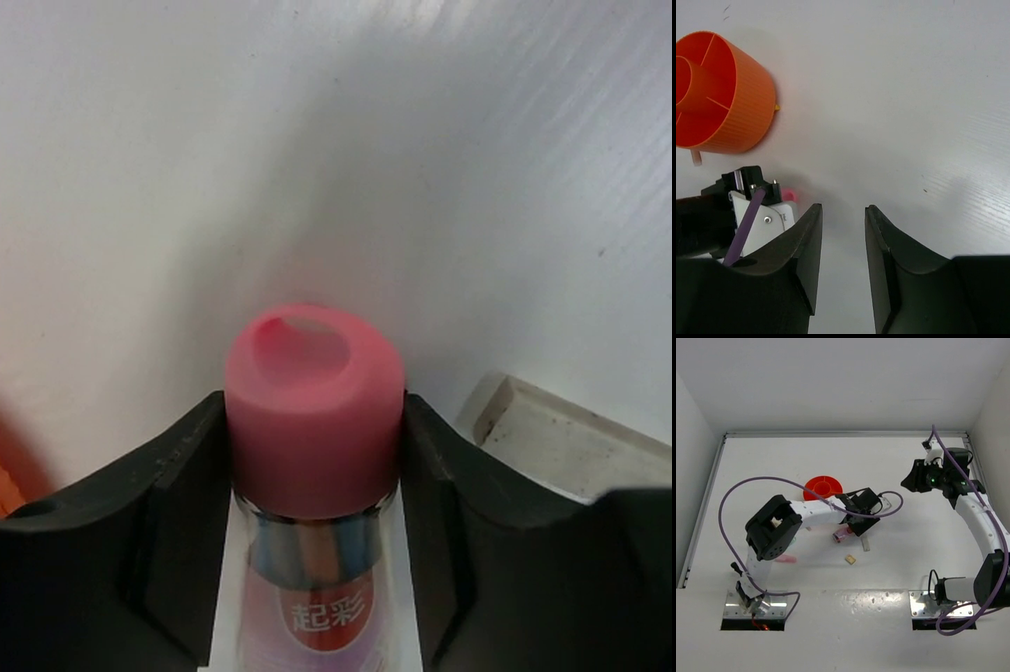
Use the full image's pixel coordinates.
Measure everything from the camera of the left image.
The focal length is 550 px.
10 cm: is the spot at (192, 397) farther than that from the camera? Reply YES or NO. YES
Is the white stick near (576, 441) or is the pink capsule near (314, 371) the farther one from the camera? white stick
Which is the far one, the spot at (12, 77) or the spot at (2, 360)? spot at (2, 360)
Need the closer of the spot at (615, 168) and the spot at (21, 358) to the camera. spot at (615, 168)
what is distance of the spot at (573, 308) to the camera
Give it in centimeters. 13.8
